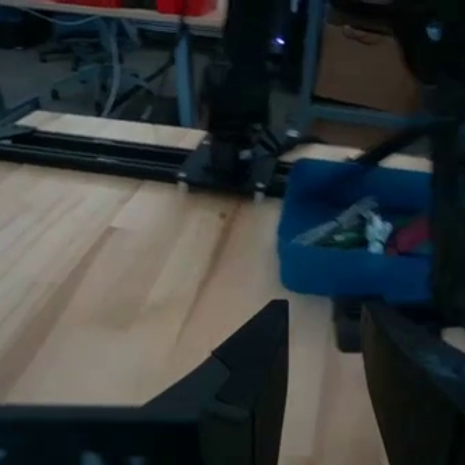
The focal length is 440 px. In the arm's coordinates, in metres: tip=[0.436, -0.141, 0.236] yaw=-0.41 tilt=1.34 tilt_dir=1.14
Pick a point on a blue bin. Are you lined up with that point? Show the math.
Blue bin: at (328, 271)
Spot straight below the gripper: below the image
Error right in the image ~ 0.050 m
Error up in the image ~ 0.271 m
Image right, in the arm's axes = (cos(yaw), sin(yaw)) = (cos(-0.41), sin(-0.41)) = (0.917, -0.399)
Image up, in the arm's axes = (-sin(yaw), cos(yaw)) = (0.399, 0.917)
Move = error right * image right + error up * image up = 0.050 * (0.917, -0.399) + 0.271 * (0.399, 0.917) = (0.154, 0.229) m
Goal = tip + move = (0.436, -0.141) + (0.154, 0.229) = (0.590, 0.088) m
Length of the move = sqrt(0.154**2 + 0.229**2) = 0.276 m
Lined up (within 0.02 m)? 0.276 >= 0.02, so no
